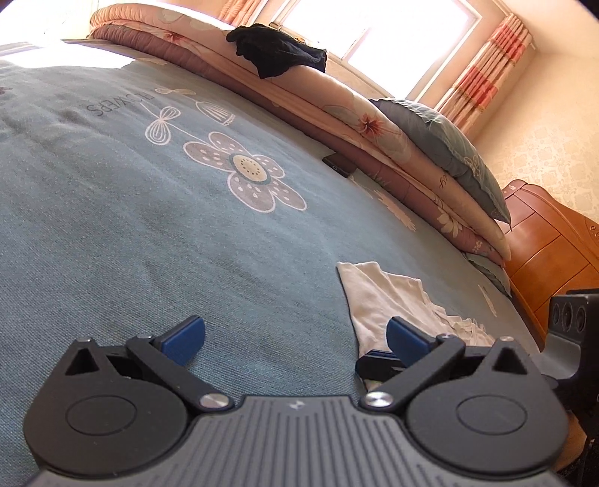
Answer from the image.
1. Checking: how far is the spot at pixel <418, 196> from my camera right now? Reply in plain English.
It's roughly 880 mm from the lens.
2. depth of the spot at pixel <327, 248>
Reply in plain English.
Roughly 320 mm.
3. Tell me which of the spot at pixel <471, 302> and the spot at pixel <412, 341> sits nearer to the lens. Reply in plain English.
The spot at pixel <412, 341> sits closer.
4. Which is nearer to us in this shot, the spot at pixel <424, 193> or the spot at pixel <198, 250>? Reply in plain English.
The spot at pixel <198, 250>, by the look of it.
